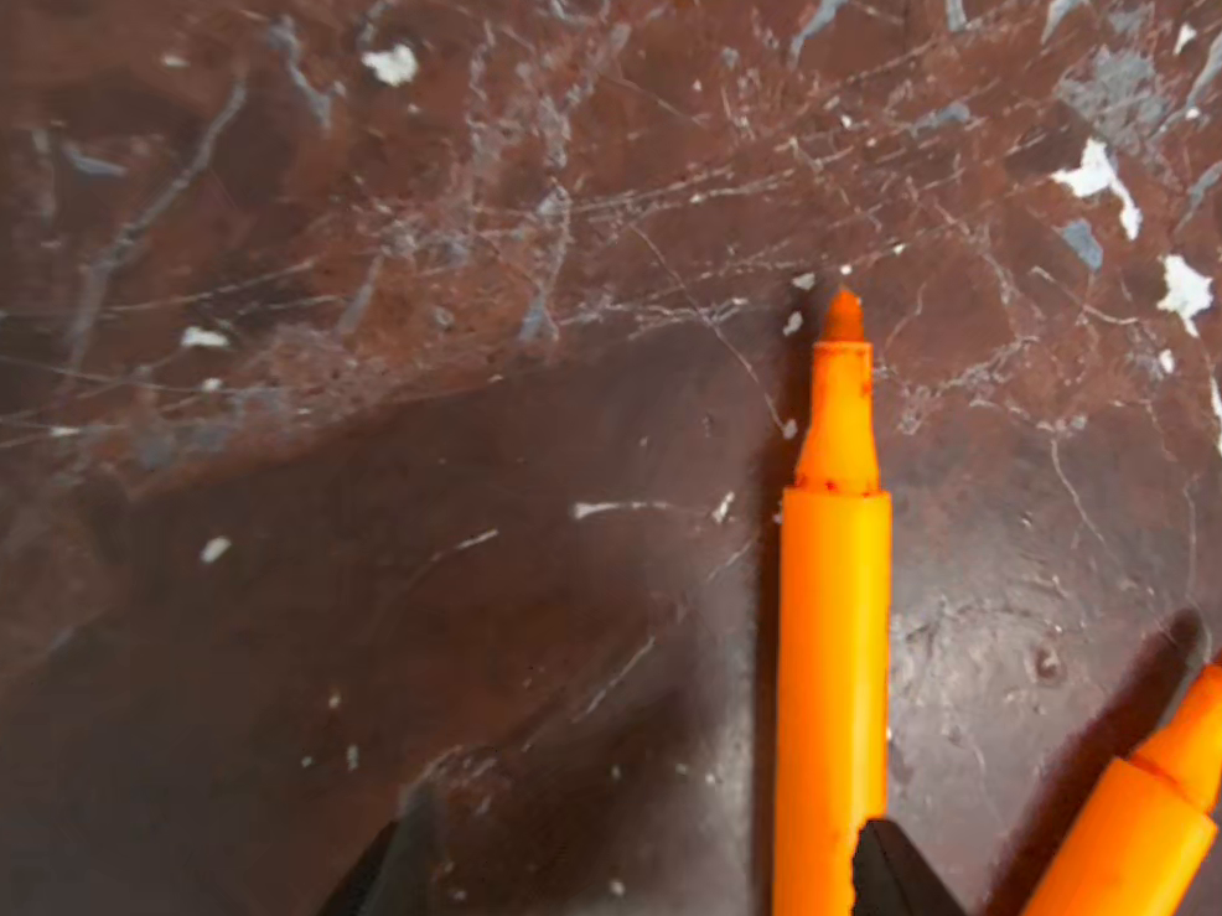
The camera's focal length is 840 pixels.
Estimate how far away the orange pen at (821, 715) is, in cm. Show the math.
True size ≈ 1.5 cm
Opposite edges: (776, 715), (886, 717)
Apparent size = √((886 − 776)² + (717 − 715)²) = 110 px
Depth = focal length × true size / apparent size = 840 × 1.5 / 110 = 11.5 cm
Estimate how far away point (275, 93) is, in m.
0.11
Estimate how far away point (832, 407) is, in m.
0.12
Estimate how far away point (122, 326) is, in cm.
10.7
